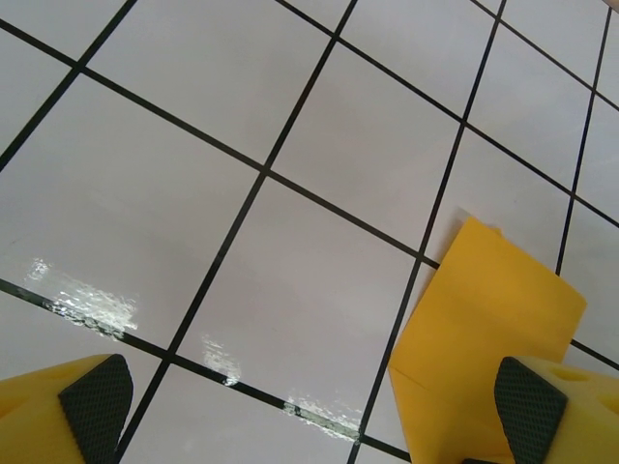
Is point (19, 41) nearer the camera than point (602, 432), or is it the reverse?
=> point (602, 432)
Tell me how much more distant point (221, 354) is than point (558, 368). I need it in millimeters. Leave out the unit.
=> 93
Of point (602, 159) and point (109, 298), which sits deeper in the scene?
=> point (602, 159)
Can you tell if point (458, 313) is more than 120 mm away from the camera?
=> Yes.
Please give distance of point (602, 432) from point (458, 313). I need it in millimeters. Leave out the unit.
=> 162
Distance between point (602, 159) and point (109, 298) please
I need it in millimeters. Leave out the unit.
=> 344
